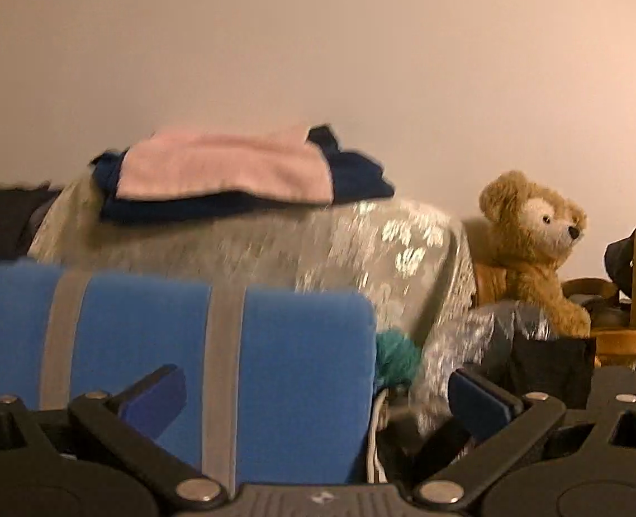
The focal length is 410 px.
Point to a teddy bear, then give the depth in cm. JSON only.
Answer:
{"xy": [534, 250], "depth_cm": 68.4}

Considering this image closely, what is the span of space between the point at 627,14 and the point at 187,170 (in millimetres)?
1258

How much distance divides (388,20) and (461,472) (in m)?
0.854

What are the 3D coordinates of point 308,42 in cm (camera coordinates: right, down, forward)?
(-1.7, -41.4, 72.0)

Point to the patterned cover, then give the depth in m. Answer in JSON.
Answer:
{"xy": [366, 250], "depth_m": 0.610}

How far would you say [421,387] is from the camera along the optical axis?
1.610 feet

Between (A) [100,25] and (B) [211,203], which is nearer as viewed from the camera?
(B) [211,203]

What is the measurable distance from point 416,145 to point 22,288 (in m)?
0.714

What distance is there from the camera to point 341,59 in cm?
73.4

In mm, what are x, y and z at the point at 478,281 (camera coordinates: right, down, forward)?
(287, 41, 707)

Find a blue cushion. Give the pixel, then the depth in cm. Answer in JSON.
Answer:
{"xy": [142, 333], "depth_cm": 44.8}

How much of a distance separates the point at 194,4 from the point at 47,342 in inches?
25.81

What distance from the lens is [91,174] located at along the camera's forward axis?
1.819 ft

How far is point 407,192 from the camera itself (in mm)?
790

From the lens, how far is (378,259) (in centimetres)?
61.5

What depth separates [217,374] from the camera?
1.487 feet

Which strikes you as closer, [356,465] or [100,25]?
[356,465]

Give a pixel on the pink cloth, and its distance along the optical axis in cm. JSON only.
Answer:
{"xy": [227, 167], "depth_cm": 53.5}

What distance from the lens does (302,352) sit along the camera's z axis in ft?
1.575

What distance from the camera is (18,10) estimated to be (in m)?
0.605

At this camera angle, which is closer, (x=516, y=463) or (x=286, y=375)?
(x=516, y=463)
